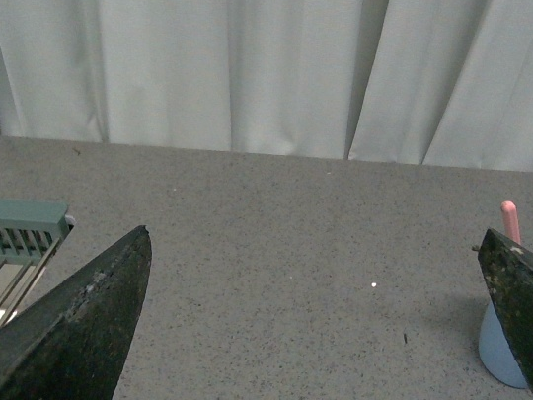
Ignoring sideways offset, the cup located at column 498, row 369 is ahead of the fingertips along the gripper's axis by 144 millimetres.
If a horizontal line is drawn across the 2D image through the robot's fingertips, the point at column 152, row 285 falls below it.
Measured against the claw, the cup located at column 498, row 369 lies right.
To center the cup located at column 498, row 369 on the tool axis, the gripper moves 193 millimetres right and 265 millimetres down.
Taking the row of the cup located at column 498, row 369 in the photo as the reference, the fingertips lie above it.
